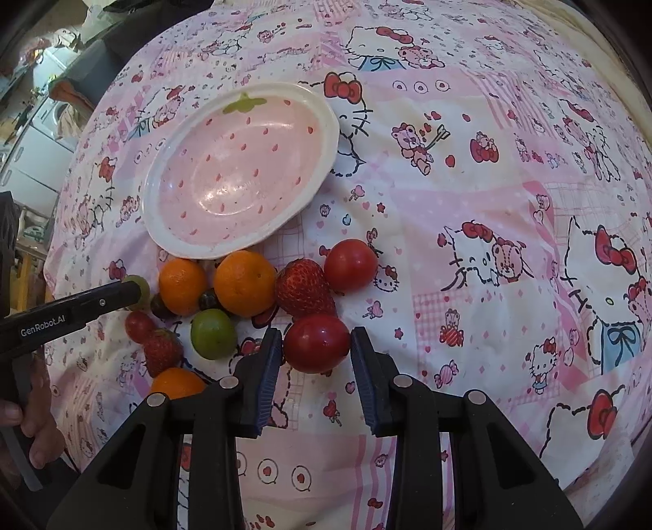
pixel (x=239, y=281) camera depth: 0.149 m
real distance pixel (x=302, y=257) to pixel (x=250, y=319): 0.057 m
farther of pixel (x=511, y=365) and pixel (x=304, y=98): pixel (x=304, y=98)
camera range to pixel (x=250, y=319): 0.168 m
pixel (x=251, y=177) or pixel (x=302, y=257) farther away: pixel (x=251, y=177)
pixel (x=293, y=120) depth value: 0.210 m
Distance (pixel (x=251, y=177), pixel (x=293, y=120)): 0.070 m
